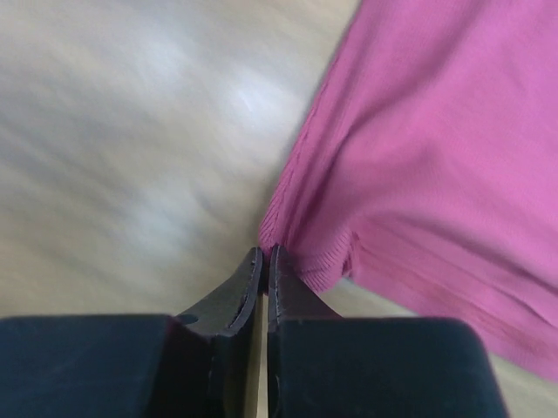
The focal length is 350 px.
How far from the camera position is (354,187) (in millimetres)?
149

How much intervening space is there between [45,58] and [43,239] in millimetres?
77

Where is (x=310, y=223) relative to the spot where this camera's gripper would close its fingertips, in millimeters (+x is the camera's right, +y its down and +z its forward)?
(19, -14, 10)

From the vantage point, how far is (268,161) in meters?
0.152

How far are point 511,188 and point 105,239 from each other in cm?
18.1

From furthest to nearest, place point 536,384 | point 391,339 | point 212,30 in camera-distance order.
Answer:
point 536,384
point 212,30
point 391,339

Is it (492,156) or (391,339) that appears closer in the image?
(391,339)

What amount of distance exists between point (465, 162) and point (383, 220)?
1.68 inches

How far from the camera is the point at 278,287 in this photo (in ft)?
0.316

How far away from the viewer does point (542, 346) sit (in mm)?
161

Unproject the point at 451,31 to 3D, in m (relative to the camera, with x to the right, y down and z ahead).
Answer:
(0.072, -0.076, 0.144)

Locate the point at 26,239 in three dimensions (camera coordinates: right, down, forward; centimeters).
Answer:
(-11.4, 1.2, 15.2)

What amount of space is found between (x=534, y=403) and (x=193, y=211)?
0.197m

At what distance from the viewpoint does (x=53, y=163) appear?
0.148 metres

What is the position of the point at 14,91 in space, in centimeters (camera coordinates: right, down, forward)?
(-11.2, -5.0, 14.3)

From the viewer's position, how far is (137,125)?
14.7 cm

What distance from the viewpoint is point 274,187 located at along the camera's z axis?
6.04 inches

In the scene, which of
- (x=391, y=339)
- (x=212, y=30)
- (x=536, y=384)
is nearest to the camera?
(x=391, y=339)

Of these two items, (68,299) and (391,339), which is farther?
(68,299)

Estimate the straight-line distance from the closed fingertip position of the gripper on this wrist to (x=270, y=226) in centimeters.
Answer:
1.3

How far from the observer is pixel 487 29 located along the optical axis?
14.4 centimetres

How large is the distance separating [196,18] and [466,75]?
116 millimetres

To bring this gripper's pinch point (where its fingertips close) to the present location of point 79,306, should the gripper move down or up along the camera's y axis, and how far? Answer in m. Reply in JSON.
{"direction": "down", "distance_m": 0.025}

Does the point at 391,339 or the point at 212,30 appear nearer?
the point at 391,339

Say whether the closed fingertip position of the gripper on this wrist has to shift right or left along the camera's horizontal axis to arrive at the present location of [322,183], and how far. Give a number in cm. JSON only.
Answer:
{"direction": "right", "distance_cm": 2.4}

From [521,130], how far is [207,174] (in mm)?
139

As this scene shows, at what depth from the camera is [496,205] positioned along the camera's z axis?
14.8 centimetres
